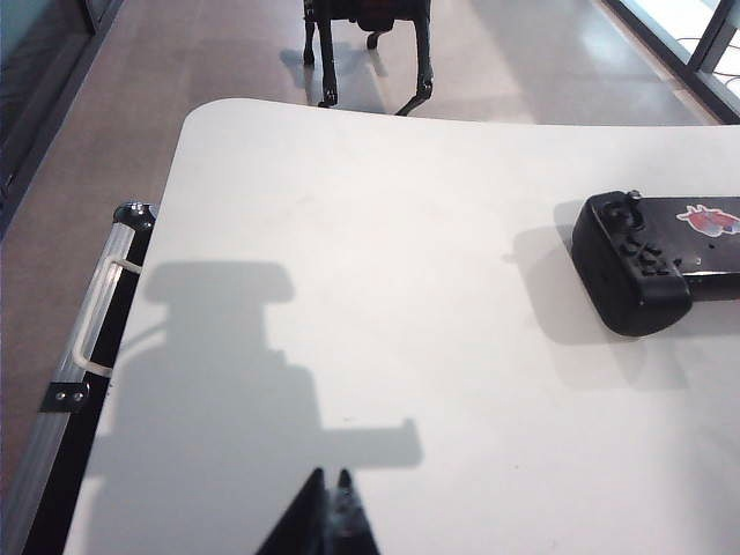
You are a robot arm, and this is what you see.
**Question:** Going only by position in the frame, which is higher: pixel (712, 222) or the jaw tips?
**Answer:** pixel (712, 222)

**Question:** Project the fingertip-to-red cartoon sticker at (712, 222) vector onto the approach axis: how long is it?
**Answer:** approx. 29.1 cm

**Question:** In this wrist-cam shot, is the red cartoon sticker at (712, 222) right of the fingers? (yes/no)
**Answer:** yes

